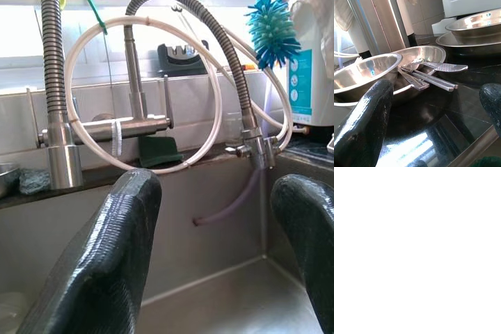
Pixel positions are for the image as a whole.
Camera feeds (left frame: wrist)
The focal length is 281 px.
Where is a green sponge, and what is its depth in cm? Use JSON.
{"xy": [157, 150], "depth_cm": 44.9}
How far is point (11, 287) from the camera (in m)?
0.368
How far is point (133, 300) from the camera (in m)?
0.068
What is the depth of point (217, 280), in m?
0.497
